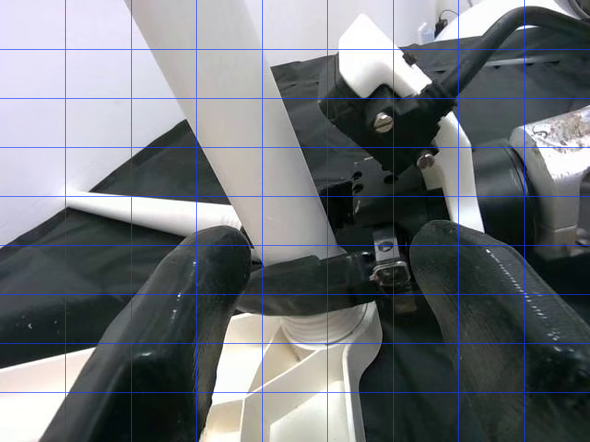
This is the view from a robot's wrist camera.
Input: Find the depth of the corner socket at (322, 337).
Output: It's about 18.3 cm away.
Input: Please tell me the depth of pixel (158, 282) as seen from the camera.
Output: Its depth is about 6.7 cm.
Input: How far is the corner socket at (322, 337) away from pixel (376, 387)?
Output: It comes to 3.6 cm.
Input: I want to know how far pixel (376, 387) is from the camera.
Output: The camera is 18.1 cm from pixel (376, 387).
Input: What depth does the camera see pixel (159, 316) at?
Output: Around 6.0 cm.
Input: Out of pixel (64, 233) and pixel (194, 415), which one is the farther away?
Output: It would be pixel (64, 233).
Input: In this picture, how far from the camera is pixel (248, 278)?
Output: I'd say 10.1 cm.
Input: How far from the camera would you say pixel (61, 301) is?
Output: 31.6 cm from the camera.
